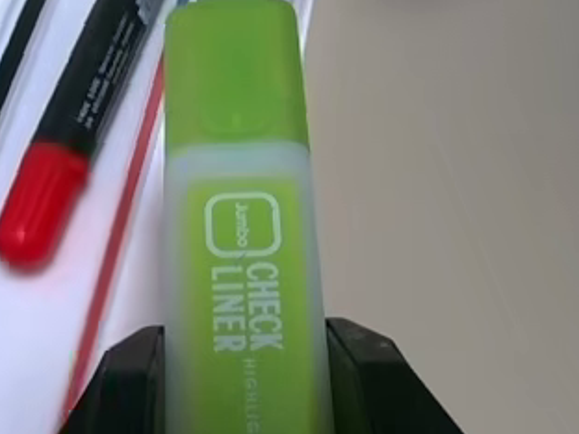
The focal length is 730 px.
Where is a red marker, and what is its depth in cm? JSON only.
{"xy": [52, 171], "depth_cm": 19.2}
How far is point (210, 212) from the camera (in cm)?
11.5
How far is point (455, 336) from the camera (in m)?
0.18
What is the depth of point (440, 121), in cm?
20.8
